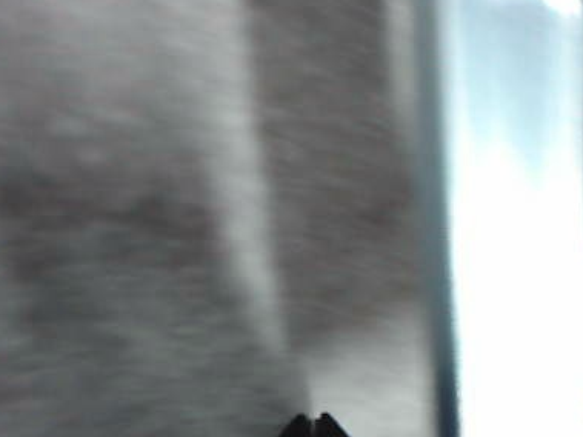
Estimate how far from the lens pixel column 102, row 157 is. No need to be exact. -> Estimated at 10cm.
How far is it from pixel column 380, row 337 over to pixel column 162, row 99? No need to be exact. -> About 6cm, straight-line.
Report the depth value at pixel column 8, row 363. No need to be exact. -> Looks like 9cm.
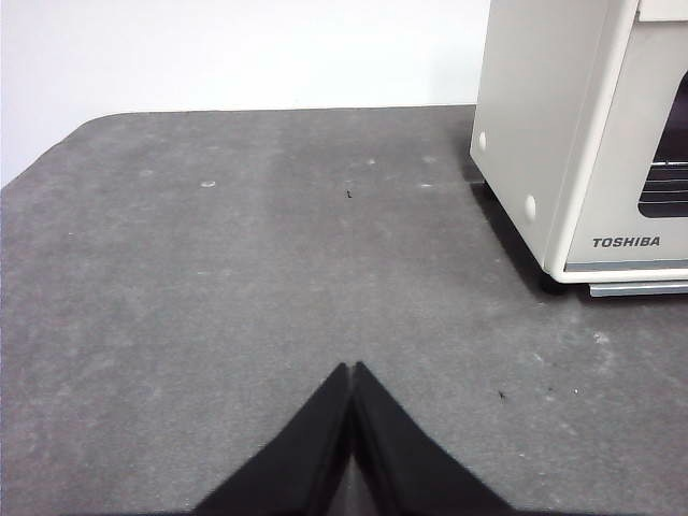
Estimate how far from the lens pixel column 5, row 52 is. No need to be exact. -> Estimated at 63cm.
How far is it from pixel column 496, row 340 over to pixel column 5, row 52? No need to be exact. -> About 70cm, straight-line.
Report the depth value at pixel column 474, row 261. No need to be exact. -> Looks like 38cm.
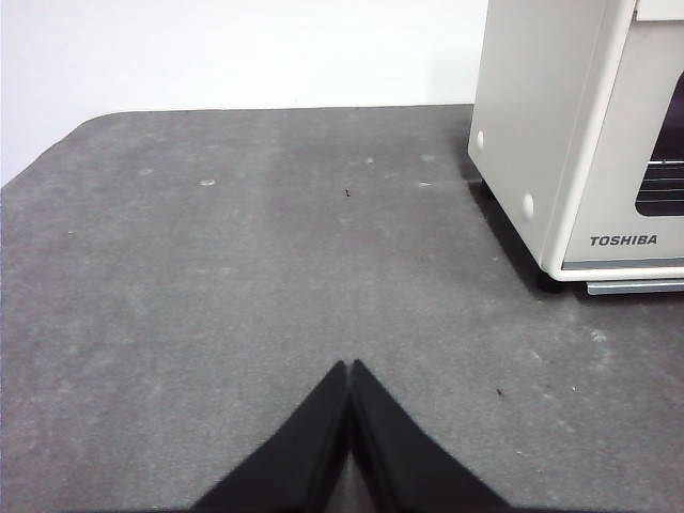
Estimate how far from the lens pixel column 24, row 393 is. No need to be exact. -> Estimated at 27cm.
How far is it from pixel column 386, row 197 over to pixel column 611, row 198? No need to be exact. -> About 22cm, straight-line.
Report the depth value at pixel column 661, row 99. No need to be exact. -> Looks like 24cm.
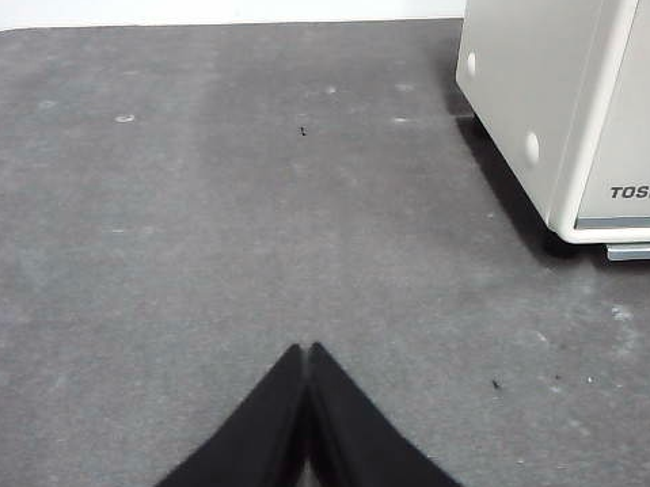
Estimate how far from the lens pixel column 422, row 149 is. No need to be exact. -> Estimated at 45cm.
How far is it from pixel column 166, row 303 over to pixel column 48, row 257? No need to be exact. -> About 8cm, straight-line.
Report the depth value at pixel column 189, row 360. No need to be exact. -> Looks like 28cm.
